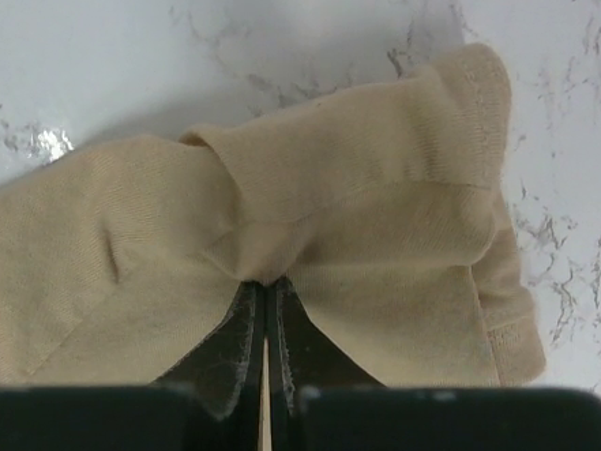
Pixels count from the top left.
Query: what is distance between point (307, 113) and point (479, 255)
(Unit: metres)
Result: 0.056
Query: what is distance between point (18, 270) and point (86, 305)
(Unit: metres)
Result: 0.020
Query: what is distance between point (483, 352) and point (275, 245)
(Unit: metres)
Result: 0.064
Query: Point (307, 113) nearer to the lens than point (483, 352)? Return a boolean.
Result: True
